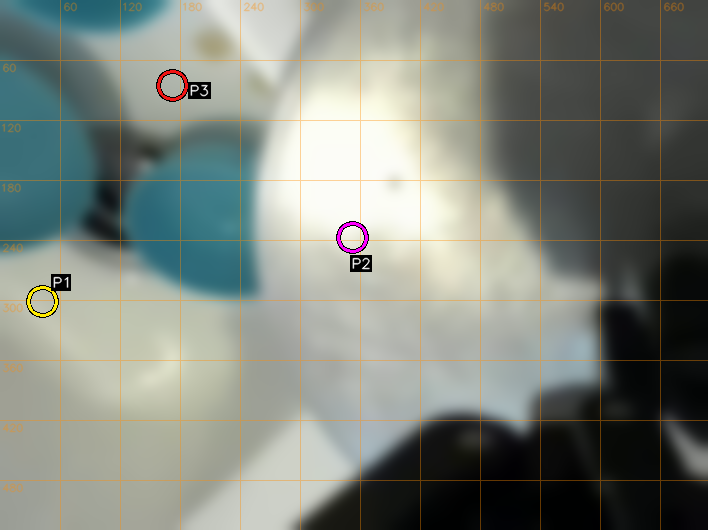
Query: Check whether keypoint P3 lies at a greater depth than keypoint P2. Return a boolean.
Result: true
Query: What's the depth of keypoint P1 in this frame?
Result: about 681 mm
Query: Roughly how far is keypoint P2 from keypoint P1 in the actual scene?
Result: about 545 mm
